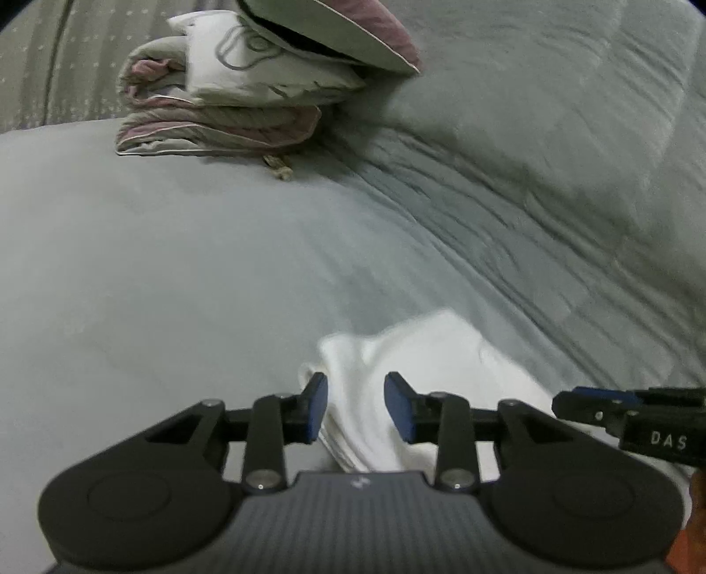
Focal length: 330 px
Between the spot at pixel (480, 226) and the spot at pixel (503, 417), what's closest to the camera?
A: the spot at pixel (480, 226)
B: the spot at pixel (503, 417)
B
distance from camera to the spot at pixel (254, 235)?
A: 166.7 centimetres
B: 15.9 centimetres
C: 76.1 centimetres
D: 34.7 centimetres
D
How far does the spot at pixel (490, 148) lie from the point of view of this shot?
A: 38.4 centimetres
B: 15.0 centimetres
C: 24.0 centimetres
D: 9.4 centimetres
A
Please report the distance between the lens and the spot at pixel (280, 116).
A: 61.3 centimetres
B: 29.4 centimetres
A
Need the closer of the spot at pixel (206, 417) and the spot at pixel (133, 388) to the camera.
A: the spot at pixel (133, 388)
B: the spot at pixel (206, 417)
B
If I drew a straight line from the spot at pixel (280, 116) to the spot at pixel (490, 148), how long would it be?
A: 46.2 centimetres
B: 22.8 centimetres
A
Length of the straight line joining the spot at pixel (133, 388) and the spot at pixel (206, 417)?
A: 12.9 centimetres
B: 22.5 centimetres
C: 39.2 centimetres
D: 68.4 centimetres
A
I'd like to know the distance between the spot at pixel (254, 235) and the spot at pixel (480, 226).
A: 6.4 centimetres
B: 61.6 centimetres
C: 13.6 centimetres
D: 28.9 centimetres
D
